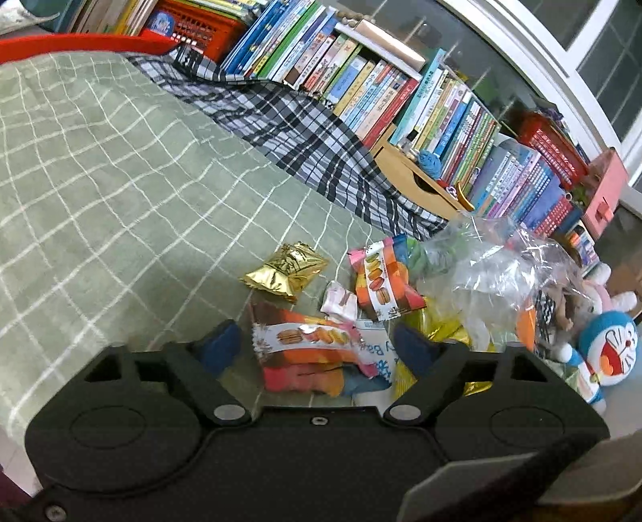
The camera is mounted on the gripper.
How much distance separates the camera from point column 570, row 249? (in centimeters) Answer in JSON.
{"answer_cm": 49.1}
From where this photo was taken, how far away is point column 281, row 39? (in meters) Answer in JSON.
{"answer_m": 0.480}
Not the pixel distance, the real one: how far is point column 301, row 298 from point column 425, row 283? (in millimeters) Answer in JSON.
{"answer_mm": 106}
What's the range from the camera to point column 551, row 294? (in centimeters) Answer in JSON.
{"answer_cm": 51.8}
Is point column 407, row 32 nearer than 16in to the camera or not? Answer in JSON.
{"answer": false}
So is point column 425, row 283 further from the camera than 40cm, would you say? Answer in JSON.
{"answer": false}
